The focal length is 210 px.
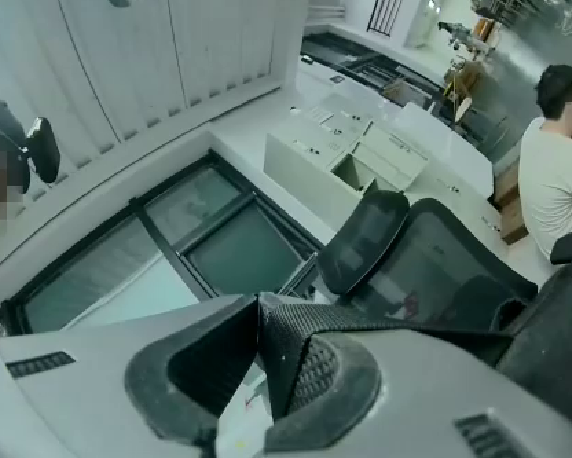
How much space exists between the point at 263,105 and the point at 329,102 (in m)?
0.86

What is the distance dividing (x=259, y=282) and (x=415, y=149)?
1.47m

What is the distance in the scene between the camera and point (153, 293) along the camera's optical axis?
142.4cm

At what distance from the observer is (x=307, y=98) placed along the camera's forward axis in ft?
7.14

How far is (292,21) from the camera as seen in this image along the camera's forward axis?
1497 millimetres

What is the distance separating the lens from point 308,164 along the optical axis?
119.2 cm

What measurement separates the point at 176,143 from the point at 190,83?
23.18 inches

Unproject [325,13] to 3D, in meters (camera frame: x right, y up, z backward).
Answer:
(1.371, 6.053, -4.069)

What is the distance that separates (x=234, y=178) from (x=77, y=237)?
156.9cm

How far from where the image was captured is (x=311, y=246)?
1.71 metres

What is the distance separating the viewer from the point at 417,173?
43.21 inches

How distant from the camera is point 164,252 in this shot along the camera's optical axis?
1.45 metres

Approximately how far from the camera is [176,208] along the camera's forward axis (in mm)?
1767

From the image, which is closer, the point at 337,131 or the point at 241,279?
the point at 337,131

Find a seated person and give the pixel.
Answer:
[567, 179]

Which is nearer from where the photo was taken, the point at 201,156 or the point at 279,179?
the point at 279,179

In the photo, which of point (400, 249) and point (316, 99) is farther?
point (316, 99)

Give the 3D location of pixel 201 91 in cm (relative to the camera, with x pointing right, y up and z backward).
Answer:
(-80.4, 132.2, -162.9)

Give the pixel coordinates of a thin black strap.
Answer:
(411, 328)
